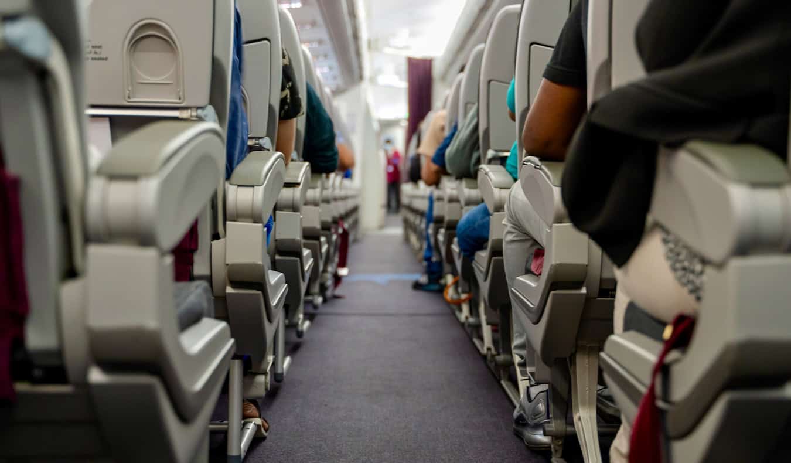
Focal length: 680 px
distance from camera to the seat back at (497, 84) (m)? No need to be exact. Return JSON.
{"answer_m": 2.1}
